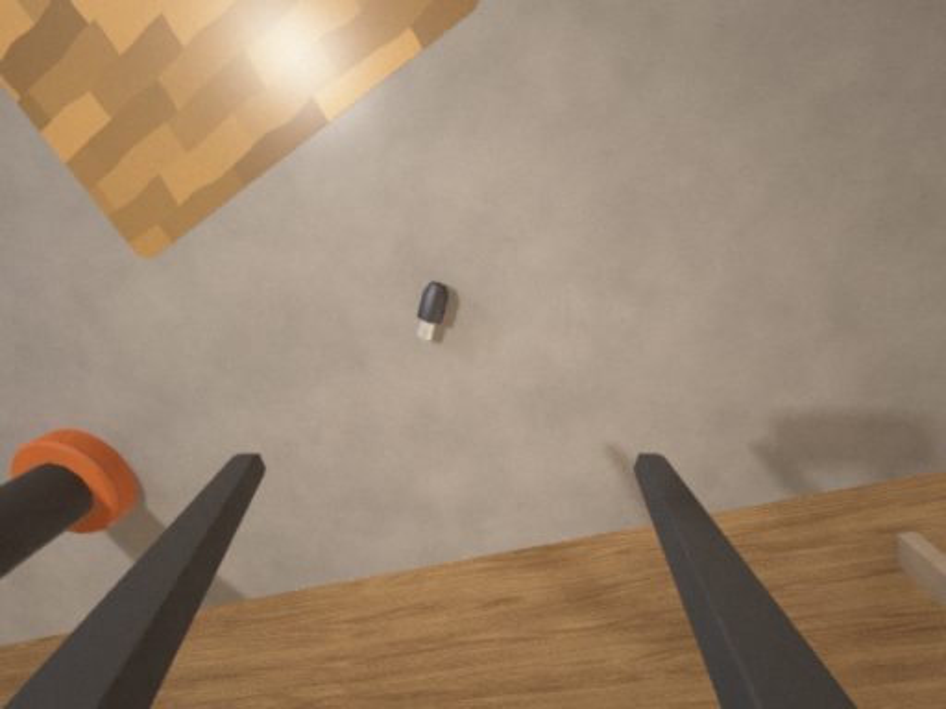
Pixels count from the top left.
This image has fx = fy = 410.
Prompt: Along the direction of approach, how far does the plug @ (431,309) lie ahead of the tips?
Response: 16.2 centimeters

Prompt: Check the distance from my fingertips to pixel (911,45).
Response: 30.1 centimeters

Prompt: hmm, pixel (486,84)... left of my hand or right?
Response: right

